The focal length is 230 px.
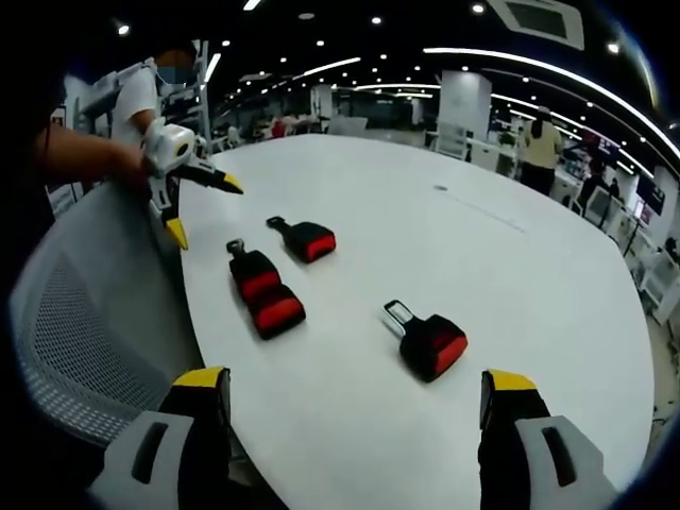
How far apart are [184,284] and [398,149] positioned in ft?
3.605

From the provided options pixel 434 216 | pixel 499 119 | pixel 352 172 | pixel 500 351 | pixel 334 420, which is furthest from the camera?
pixel 499 119

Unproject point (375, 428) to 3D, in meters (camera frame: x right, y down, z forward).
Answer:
(0.022, 0.129, 0.142)

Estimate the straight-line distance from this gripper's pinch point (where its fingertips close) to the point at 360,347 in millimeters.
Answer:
80

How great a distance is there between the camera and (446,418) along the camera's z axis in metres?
0.144

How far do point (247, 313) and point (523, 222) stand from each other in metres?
0.618

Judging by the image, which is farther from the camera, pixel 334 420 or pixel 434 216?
pixel 434 216

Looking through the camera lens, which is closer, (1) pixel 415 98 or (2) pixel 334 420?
(2) pixel 334 420

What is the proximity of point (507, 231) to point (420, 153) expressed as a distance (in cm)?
75.4

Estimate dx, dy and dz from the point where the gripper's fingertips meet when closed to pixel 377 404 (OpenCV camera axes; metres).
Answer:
(0.021, 0.054, 0.034)

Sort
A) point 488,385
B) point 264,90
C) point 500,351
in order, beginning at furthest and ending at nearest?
point 264,90 → point 500,351 → point 488,385

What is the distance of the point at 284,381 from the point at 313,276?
0.140 m

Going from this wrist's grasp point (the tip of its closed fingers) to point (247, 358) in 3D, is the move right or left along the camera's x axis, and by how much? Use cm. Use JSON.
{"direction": "left", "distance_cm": 10.0}

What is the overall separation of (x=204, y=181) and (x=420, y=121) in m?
5.657

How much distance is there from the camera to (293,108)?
4.731 meters

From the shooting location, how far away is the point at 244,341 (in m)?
0.203

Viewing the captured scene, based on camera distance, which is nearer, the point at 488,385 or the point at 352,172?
the point at 488,385

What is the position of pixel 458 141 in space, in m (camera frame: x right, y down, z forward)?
(1.404, -1.539, 2.299)

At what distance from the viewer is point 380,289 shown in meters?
0.264

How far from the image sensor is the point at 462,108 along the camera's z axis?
361.8 cm

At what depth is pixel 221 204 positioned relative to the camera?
487 mm

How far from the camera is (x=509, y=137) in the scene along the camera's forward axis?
1.897 m

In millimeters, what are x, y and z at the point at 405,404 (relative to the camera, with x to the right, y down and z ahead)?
(48, 117, 158)

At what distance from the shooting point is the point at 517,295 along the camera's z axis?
24.9cm

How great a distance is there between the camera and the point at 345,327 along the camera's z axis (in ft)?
0.727

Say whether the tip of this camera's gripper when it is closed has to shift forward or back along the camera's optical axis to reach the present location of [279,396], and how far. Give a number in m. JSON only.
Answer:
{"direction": "forward", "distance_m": 0.036}

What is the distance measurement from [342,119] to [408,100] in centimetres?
410.3
